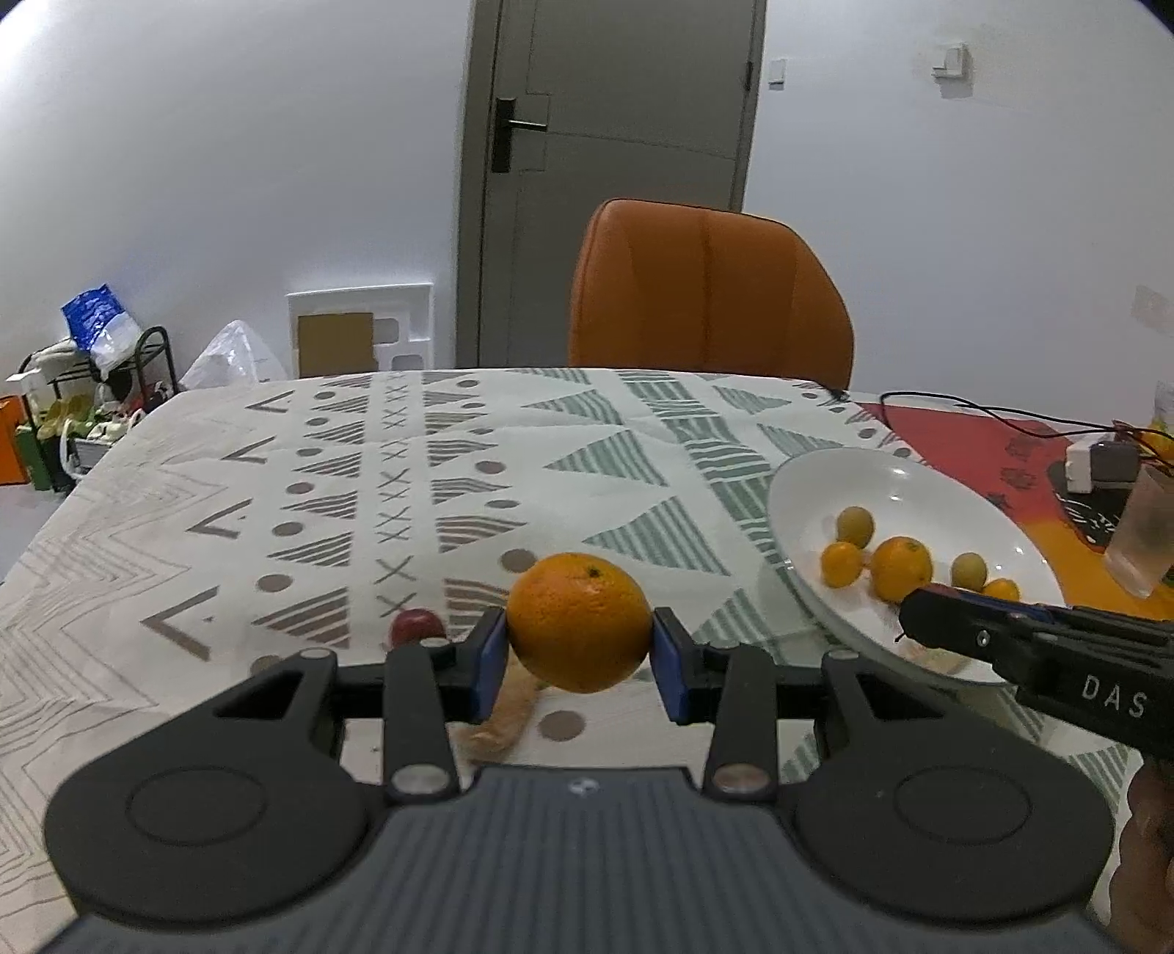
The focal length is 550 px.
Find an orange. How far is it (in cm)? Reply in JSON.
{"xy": [577, 614], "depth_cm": 13.4}
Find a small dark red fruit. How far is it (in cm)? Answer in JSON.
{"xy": [413, 624], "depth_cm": 21.7}
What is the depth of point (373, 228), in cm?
140.0
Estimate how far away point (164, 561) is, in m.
0.243
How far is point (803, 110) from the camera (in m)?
1.161
